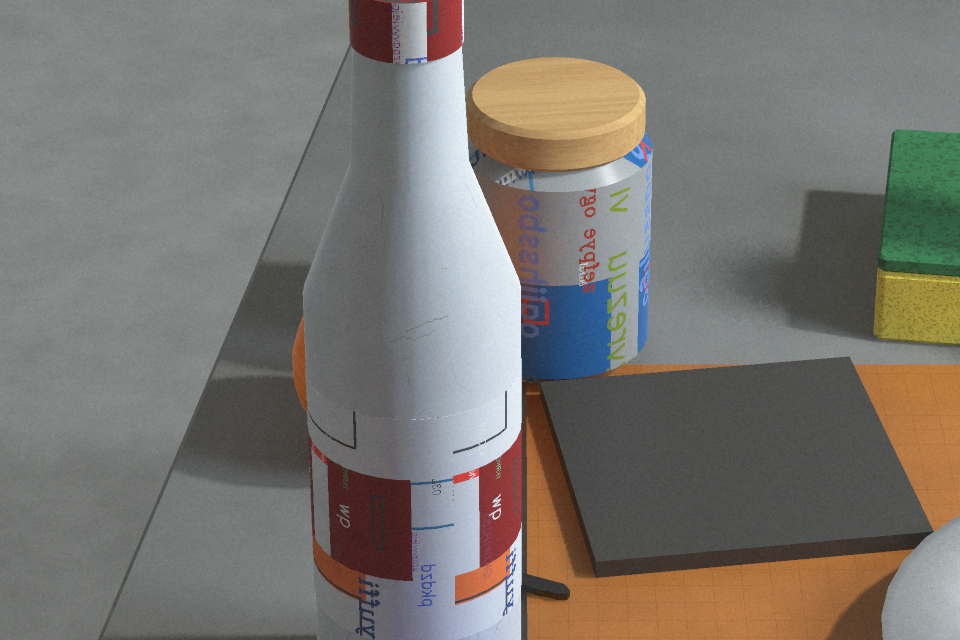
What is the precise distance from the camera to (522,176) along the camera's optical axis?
3.383 feet

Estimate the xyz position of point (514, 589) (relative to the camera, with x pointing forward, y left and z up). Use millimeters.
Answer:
(894, -10, -77)

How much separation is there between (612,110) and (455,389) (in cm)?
21.9

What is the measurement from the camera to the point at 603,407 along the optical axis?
1.048 metres

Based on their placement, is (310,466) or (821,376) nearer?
(310,466)

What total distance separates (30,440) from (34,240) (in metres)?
0.351

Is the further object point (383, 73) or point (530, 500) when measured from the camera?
point (530, 500)

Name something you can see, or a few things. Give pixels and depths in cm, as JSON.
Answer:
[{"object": "tile", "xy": [730, 467], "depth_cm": 101.6}]

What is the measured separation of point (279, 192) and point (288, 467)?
78.25 inches

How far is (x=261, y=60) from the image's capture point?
326.1 centimetres

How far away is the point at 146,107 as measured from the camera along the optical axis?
10.395 ft

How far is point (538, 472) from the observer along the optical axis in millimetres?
1026

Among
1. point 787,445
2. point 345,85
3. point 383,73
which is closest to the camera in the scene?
point 383,73

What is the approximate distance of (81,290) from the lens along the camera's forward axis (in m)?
2.847

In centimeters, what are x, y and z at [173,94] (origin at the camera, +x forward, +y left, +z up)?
(319.4, 31.4, 23.1)

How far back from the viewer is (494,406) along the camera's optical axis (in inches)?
33.54

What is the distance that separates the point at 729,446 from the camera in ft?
3.370

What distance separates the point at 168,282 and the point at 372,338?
2044 millimetres
